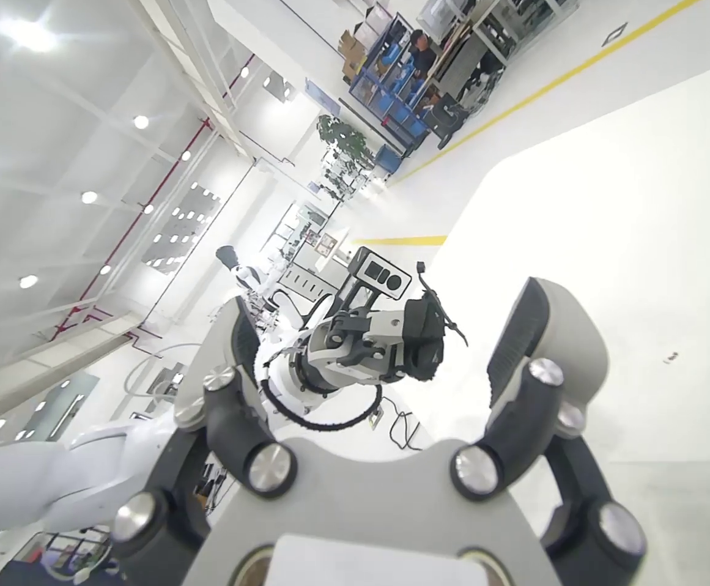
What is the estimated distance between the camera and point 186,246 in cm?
604.1

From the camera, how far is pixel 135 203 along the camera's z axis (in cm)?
572.4

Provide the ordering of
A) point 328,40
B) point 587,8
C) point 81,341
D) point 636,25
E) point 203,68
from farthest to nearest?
1. point 81,341
2. point 203,68
3. point 328,40
4. point 587,8
5. point 636,25

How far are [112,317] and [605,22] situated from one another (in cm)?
833.8

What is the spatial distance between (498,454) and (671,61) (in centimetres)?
217.5

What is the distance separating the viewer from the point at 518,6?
109.28 inches

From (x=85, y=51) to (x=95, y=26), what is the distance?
0.334 metres

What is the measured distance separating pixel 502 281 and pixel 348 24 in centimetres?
505.2

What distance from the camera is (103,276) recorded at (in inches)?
233.56

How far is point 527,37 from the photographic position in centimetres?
281.1

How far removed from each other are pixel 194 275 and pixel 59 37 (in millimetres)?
3809

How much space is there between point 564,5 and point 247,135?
17.889 ft

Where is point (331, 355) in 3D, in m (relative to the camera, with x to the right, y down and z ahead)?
(-0.017, 0.049, 0.223)

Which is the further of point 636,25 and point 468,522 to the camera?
point 636,25

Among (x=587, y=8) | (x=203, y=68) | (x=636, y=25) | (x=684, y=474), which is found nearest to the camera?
(x=684, y=474)

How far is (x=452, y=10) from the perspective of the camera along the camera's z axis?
9.617 feet

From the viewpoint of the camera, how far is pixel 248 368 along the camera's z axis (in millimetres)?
96

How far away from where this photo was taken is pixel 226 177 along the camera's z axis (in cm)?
594.4

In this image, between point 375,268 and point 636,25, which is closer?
point 375,268

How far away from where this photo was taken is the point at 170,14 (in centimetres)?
362.5

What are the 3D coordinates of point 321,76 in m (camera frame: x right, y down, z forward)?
(-0.473, -3.219, 3.867)

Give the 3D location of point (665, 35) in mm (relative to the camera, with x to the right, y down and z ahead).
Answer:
(1658, -1376, 1212)

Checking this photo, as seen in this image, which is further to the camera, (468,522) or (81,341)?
(81,341)
